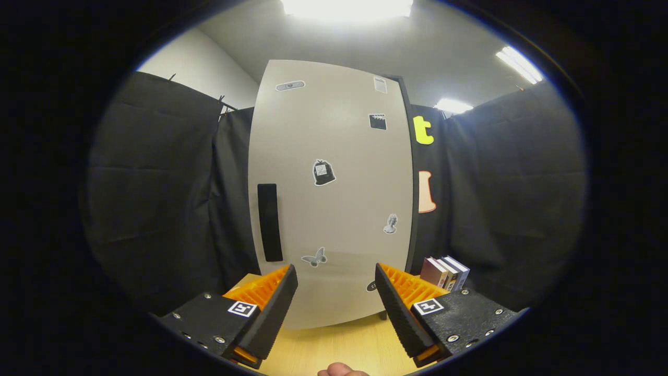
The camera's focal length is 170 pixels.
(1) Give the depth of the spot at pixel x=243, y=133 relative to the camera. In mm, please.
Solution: Around 950 millimeters
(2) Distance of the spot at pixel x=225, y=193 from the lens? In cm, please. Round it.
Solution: Around 88 centimeters
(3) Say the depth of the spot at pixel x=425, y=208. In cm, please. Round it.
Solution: Around 98 centimeters
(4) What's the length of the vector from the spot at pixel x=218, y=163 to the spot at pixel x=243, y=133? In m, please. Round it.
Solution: Around 0.28 meters
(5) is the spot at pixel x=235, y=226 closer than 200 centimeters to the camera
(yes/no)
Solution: Yes
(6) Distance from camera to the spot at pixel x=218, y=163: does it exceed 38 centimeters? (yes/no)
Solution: Yes
